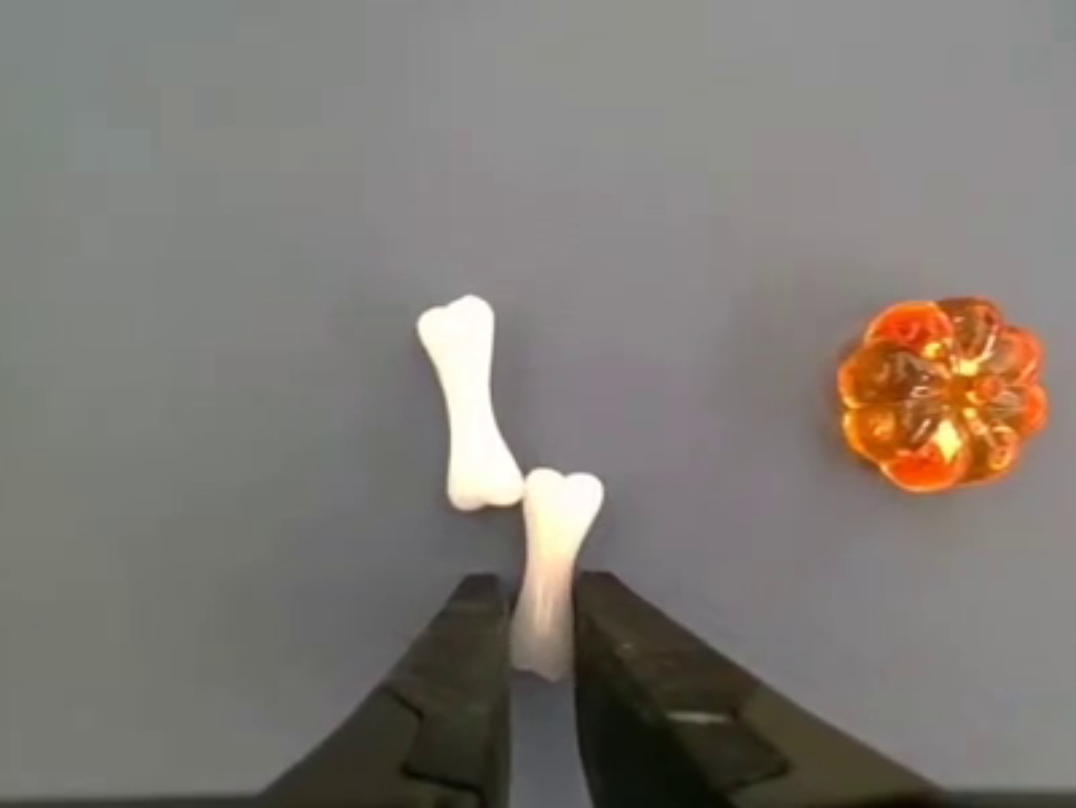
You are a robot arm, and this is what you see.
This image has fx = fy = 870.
Q: How wide do my fingers need to spread to hold the orange pumpkin trinket?
[A] 2.4 cm [B] 1.2 cm
A: [A] 2.4 cm
Q: What is the distance between the camera and the orange pumpkin trinket?
[A] 5.5 cm [B] 10.1 cm [C] 34.2 cm [D] 18.5 cm
A: [B] 10.1 cm
Q: The small white bone — depth?
[A] 43.1 cm [B] 10.4 cm [C] 87.6 cm [D] 21.2 cm
A: [B] 10.4 cm
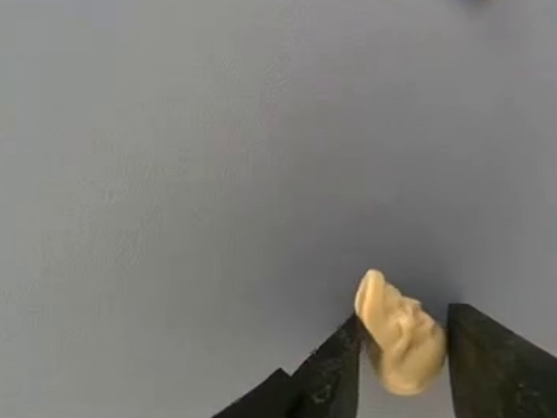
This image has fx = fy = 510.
Q: How wide do my fingers need to spread to hold the small cream skull?
A: 1.3 cm
Q: What is the distance between the camera and the small cream skull?
[A] 17.4 cm [B] 9.7 cm
A: [B] 9.7 cm
